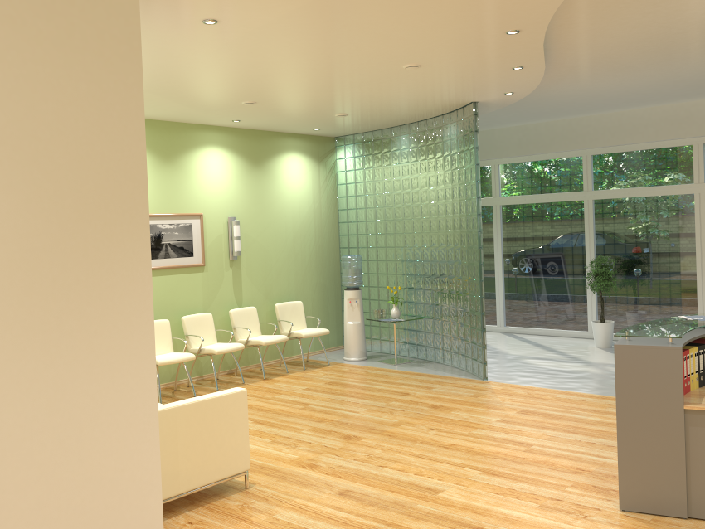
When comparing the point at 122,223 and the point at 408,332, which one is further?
the point at 408,332

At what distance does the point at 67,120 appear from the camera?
3.91 metres

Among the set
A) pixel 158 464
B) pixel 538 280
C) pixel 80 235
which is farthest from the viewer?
pixel 538 280

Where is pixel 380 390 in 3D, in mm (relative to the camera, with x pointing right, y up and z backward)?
(322, -1461, -8613)

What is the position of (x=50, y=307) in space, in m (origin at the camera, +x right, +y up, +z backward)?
(-1.59, -0.22, -3.85)

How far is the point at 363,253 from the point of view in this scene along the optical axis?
1130cm

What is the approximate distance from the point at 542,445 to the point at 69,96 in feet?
15.1

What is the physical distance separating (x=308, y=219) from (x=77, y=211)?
7.23 meters

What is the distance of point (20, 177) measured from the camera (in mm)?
3719

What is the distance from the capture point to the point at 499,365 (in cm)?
987

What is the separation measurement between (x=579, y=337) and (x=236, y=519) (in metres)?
8.31

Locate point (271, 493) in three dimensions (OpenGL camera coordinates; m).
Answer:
(-0.58, -1.65, -5.33)

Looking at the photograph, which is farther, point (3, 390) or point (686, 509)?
point (686, 509)

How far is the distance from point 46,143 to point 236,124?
6095 millimetres

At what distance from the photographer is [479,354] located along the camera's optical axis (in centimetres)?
904

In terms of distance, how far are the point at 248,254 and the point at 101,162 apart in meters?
6.18

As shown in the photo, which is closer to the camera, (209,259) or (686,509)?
(686,509)

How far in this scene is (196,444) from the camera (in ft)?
16.7

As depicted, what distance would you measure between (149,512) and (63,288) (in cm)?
143

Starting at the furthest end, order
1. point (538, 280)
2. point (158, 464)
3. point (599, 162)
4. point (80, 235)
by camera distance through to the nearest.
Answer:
point (538, 280)
point (599, 162)
point (158, 464)
point (80, 235)

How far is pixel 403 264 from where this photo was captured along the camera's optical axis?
10678 mm

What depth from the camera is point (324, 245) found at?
11.4 m

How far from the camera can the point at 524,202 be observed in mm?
12392
